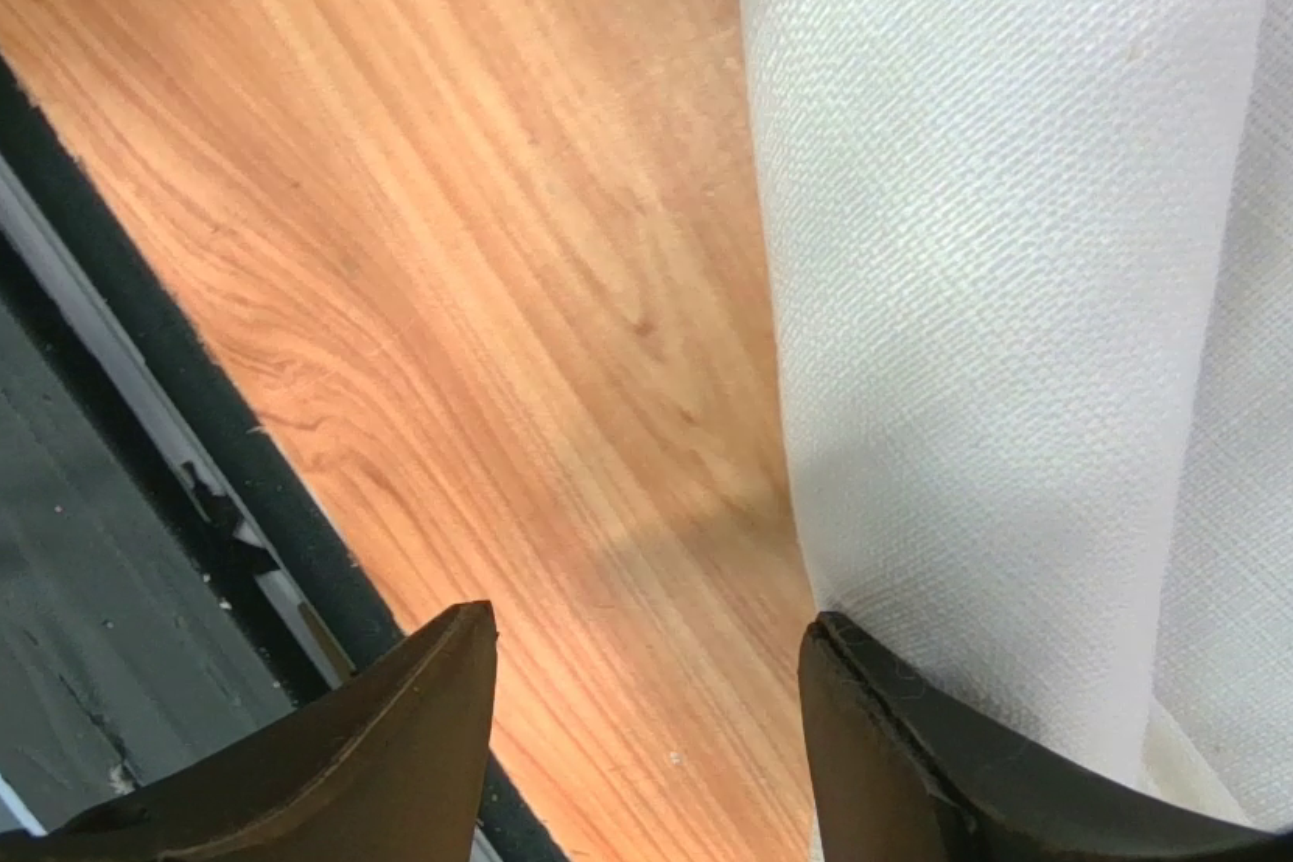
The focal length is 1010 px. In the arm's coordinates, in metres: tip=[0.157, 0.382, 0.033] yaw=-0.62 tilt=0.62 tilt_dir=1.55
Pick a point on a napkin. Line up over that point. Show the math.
Napkin: pixel (1282, 352)
Where the gripper would land: (693, 576)
Gap right in the image ~ 0.075 m
Gap up in the image ~ 0.044 m
Image right, in the arm's axes = (cos(yaw), sin(yaw)) = (cos(-0.62), sin(-0.62)) = (0.814, -0.581)
Image up, in the arm's axes = (-sin(yaw), cos(yaw)) = (0.581, 0.814)
Move = gap right * image right + gap up * image up = 0.075 * (0.814, -0.581) + 0.044 * (0.581, 0.814) = (0.087, -0.008) m
Target = tip + move = (0.157, 0.382) + (0.087, -0.008) = (0.244, 0.374) m
Length of the move = sqrt(0.087**2 + (-0.008)**2) = 0.087 m
Lined up before the move (within 0.02 m)? 0.087 >= 0.02, so no
